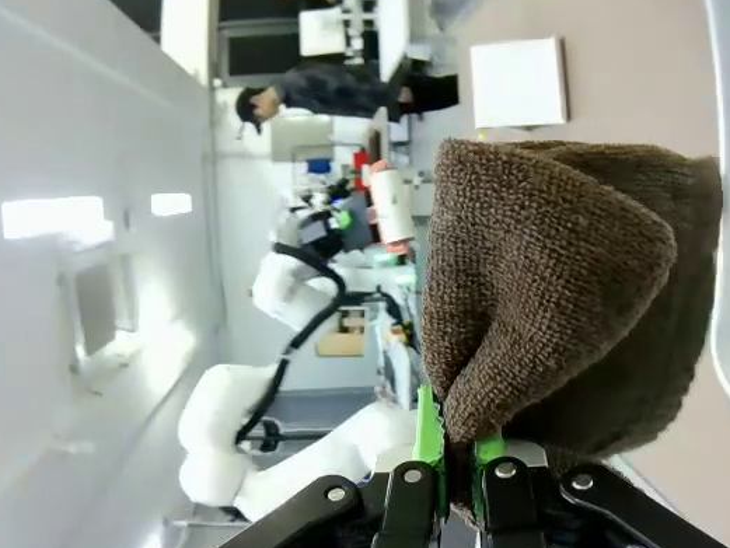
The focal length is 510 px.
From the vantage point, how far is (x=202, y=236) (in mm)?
5290

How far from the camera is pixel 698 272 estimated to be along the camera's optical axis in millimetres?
112

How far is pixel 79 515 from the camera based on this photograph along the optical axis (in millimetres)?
2366

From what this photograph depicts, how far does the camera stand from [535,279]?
0.096 meters

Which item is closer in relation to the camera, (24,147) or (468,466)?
(468,466)

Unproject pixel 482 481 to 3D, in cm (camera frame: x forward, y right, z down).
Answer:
(9.7, 2.4, 4.2)

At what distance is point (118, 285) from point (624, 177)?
3599mm

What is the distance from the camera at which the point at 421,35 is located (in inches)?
63.22

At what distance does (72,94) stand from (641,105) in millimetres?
3039

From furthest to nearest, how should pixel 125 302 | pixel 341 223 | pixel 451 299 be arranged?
pixel 125 302, pixel 341 223, pixel 451 299

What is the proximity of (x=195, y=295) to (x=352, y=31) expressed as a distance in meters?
3.012

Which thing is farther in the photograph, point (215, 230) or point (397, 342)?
point (215, 230)

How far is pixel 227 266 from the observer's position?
584.9 centimetres

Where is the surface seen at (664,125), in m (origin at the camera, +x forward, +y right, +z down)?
(0.375, 0.258, -0.126)

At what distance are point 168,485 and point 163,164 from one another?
8.997ft

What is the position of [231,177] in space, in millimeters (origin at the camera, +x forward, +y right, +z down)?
(5735, -1543, -1121)

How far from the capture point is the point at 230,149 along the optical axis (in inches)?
224.13

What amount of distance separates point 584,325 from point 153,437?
4130mm

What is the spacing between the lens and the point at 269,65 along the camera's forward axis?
18.808ft

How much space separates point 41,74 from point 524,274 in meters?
2.907

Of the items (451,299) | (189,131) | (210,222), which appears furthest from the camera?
(210,222)

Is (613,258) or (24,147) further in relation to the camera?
(24,147)

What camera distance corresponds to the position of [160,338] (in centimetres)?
397.8
